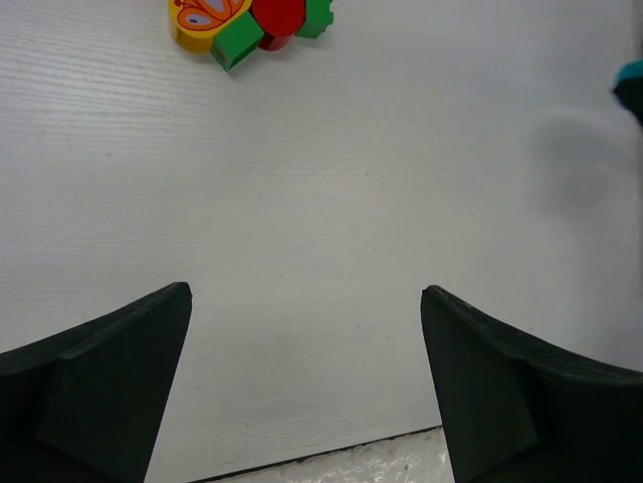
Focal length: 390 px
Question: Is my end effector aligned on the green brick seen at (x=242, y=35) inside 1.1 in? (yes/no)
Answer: No.

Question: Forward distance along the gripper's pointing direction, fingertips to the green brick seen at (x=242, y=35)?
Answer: 20.9 cm.

